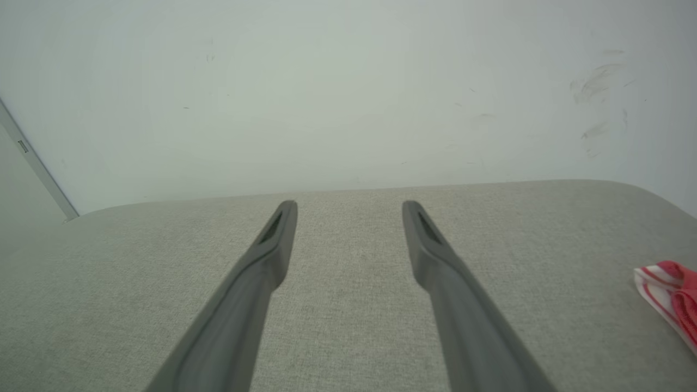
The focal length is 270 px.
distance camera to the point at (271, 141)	62.8 cm
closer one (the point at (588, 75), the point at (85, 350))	the point at (85, 350)
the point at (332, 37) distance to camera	50.5 cm
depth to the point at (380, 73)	52.2 cm
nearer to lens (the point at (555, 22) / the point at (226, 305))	the point at (226, 305)
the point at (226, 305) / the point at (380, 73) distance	53.6 cm
